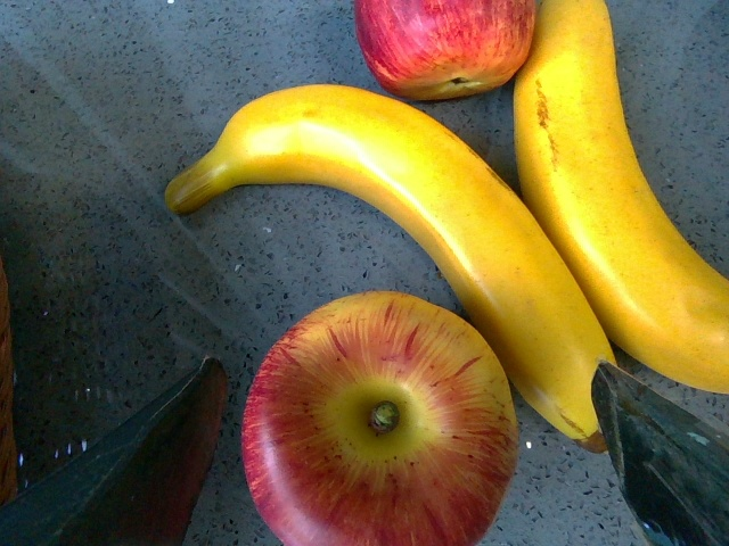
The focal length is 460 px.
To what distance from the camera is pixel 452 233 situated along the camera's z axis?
152 millimetres

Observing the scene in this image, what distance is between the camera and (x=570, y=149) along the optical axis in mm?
162

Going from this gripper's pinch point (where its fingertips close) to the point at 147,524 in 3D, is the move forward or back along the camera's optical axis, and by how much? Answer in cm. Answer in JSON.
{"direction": "back", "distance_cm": 3.0}

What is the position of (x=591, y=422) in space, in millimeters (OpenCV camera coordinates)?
(70, 44, 138)

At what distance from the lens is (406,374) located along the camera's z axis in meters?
0.105

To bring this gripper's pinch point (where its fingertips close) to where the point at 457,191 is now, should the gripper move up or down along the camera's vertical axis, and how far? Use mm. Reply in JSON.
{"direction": "up", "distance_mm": 51}

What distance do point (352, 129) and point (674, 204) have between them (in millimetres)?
142

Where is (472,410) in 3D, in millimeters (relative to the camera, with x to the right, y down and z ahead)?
(25, 30, 102)

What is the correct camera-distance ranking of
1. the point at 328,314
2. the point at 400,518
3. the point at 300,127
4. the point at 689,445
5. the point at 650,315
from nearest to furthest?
the point at 689,445
the point at 400,518
the point at 328,314
the point at 650,315
the point at 300,127

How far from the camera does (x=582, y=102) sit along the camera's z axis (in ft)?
0.548

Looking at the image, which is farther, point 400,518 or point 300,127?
point 300,127

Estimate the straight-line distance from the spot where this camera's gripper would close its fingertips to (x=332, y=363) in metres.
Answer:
0.017

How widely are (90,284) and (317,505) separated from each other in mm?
144

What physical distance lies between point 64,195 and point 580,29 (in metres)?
0.230

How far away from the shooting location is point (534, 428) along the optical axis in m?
0.163

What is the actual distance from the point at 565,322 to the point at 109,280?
174 mm

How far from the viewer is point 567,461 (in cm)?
15.9

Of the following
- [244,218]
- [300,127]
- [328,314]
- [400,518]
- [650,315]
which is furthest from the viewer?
[244,218]

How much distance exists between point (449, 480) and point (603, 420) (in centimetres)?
3.5

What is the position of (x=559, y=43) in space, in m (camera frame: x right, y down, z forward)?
(0.077, -0.093, 0.177)

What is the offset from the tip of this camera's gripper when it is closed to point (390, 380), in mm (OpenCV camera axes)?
(-3, 2, 5)

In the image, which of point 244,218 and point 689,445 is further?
point 244,218

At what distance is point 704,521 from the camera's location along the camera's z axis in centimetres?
7.1

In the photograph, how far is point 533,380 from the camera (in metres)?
0.143

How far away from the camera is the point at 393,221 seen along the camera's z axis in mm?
180

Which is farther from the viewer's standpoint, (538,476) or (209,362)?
(538,476)

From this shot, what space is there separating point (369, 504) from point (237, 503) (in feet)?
0.268
